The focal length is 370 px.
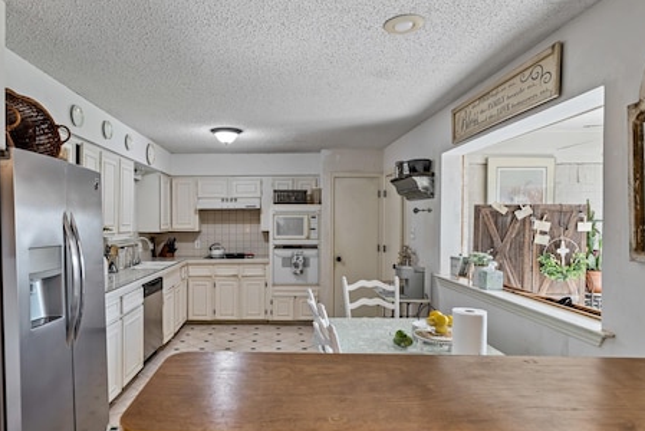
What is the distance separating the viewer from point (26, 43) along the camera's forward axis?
6.10 ft

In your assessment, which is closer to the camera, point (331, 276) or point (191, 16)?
point (191, 16)

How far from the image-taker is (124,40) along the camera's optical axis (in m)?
1.92

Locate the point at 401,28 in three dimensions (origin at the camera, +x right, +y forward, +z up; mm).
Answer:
(367, 1952, 920)

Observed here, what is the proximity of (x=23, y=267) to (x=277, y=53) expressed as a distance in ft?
5.64

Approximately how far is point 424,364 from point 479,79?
2.21 m

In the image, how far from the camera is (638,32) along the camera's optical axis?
5.29 ft

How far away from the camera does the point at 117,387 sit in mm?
2579

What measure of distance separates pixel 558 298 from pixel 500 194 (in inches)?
49.5

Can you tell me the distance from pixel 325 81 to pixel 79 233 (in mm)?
1847

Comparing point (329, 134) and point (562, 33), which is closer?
point (562, 33)

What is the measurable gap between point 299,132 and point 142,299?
234 cm

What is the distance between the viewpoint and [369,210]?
16.6 feet

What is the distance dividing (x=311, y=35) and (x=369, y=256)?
3.47 m

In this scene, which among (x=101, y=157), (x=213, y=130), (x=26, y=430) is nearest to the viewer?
(x=26, y=430)

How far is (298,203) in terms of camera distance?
501cm

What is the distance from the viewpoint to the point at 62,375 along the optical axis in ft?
5.42

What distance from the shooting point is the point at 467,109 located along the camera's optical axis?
284 centimetres

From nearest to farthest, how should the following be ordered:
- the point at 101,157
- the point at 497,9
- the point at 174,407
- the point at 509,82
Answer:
the point at 174,407 → the point at 497,9 → the point at 509,82 → the point at 101,157

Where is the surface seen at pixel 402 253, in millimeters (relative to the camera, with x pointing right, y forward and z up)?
(816, 4107, -415)

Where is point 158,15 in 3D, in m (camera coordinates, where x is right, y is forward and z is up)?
(-0.78, 1.70, 0.94)

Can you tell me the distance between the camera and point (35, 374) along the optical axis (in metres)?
1.47

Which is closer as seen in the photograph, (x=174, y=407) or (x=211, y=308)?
(x=174, y=407)
